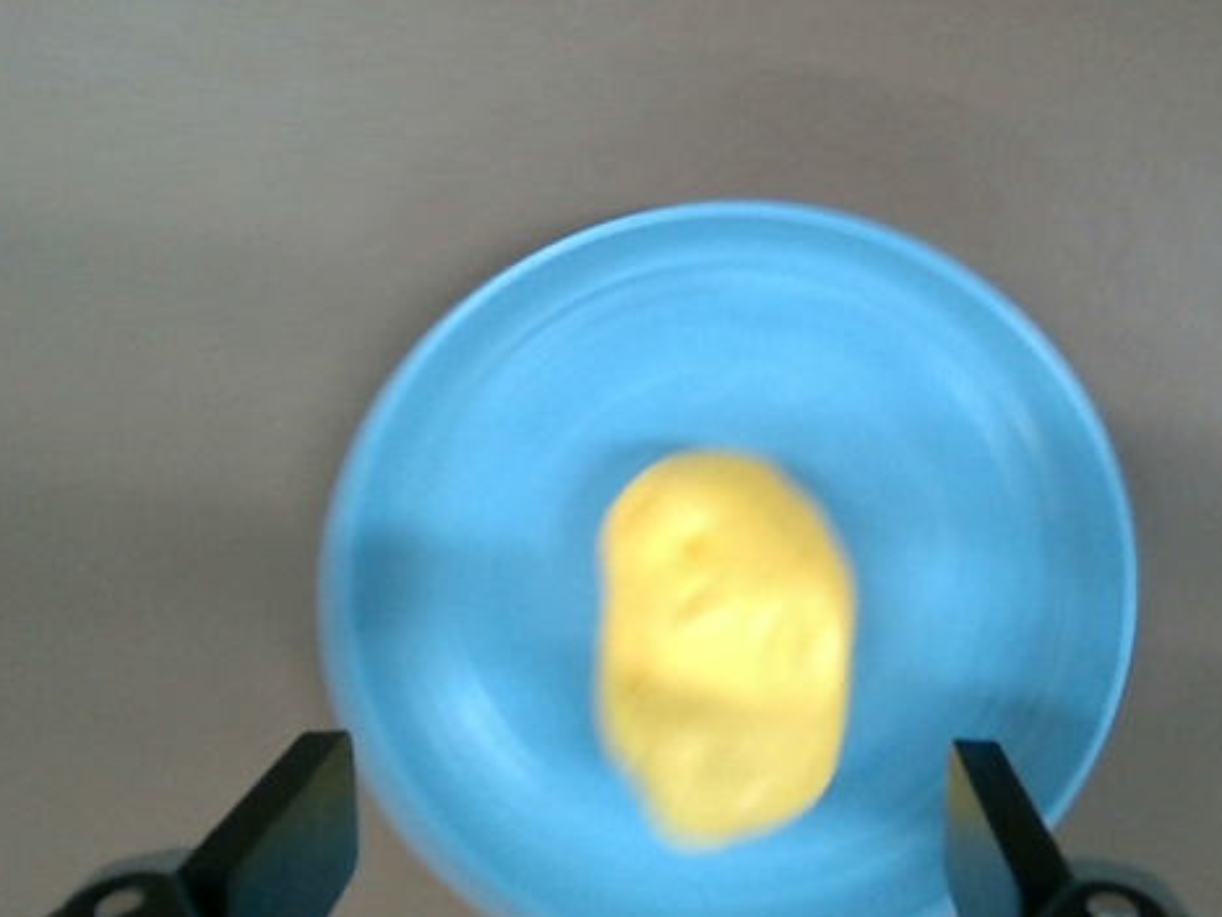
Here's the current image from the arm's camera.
Query: What's the minimum gripper opening that fits around the small oval yellow-orange potato at pixel 728,574?
Result: 58 millimeters
Query: From the camera, how far is the small oval yellow-orange potato at pixel 728,574?
Result: 225 millimeters
Query: In the real world, how long is the small oval yellow-orange potato at pixel 728,574?
Result: 91 millimeters
Query: Could you tell me how far apart the round blue plate at pixel 814,339 and the small oval yellow-orange potato at pixel 728,574 really are?
Result: 68 millimeters
